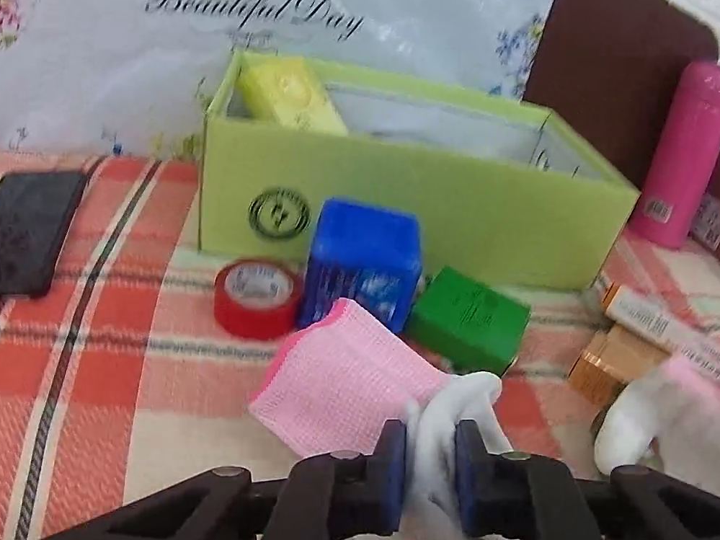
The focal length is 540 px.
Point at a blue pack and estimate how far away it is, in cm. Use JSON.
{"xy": [364, 262], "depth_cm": 25.1}
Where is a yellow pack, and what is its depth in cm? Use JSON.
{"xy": [292, 96], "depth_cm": 35.3}
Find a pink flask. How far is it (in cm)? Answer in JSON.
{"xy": [685, 153], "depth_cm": 47.7}
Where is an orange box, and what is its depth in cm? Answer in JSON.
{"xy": [605, 366], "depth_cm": 29.9}
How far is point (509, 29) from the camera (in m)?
0.414
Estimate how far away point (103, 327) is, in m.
0.235
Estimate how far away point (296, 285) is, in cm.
27.8
